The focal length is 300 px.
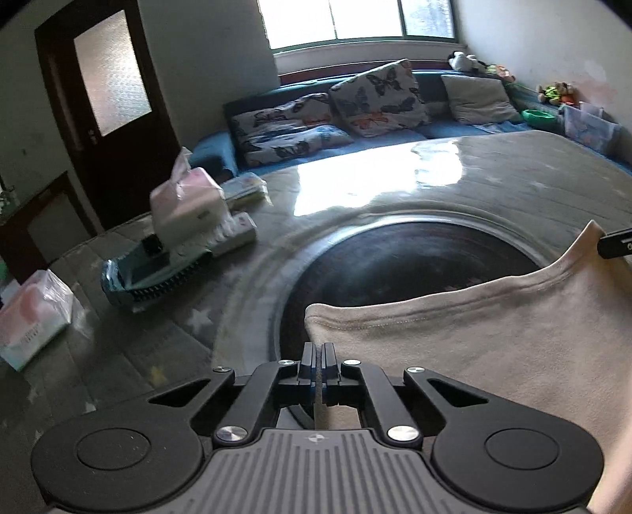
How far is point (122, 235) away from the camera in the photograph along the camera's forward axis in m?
0.409

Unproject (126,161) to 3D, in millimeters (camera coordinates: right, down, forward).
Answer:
(-1470, -900, 1779)

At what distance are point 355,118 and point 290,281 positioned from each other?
1740mm

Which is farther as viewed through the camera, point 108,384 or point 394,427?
point 108,384

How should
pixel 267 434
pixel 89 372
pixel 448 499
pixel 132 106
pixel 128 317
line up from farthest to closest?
1. pixel 132 106
2. pixel 128 317
3. pixel 89 372
4. pixel 267 434
5. pixel 448 499

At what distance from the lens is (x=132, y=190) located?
1.893 m

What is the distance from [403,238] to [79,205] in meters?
2.440

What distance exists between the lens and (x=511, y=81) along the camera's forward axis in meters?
1.704

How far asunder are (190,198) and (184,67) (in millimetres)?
1849

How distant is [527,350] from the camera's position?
152mm

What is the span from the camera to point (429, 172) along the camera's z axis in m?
0.367

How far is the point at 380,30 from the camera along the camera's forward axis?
202.2 centimetres

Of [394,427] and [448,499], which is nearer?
[448,499]

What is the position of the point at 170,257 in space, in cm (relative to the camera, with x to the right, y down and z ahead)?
(-16.0, -2.3, 28.9)

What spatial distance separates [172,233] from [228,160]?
3.517 ft

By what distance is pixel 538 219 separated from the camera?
0.831 ft

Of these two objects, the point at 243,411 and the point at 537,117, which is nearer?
the point at 243,411

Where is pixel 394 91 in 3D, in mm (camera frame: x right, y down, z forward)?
(496, -1217, 1592)

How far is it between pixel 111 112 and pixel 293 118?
1534 millimetres

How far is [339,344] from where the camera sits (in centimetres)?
18.7

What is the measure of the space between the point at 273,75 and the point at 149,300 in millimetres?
1943

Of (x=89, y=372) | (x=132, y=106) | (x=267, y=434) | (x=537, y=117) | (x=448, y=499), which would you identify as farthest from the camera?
(x=132, y=106)

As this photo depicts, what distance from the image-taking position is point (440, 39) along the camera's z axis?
82.21 inches
